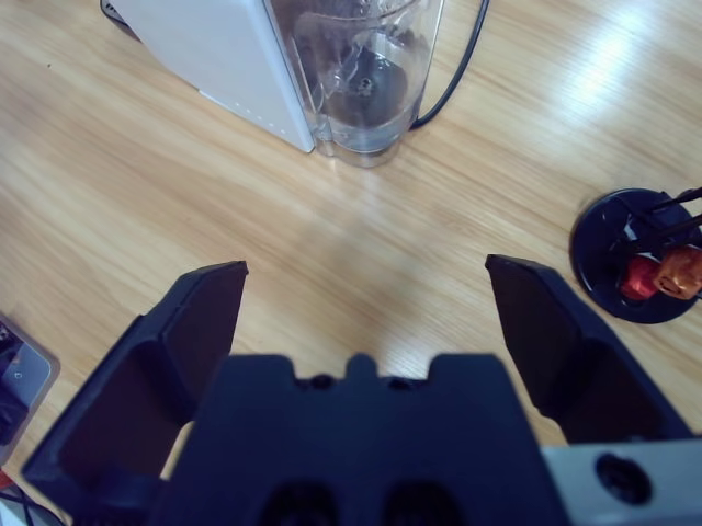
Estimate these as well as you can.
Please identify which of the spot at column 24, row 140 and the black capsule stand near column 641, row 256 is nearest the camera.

The black capsule stand near column 641, row 256.

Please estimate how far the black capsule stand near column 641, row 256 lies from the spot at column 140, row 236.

Approximately 0.400 meters.

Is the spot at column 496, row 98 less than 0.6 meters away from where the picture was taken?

Yep.

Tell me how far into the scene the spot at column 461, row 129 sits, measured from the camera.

Approximately 0.288 meters.

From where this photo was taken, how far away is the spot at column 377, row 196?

Approximately 0.284 meters.

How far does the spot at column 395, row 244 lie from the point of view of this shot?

Approximately 0.278 meters.

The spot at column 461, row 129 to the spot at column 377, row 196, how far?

Approximately 0.095 meters.

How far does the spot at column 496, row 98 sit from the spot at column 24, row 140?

Approximately 0.454 meters.

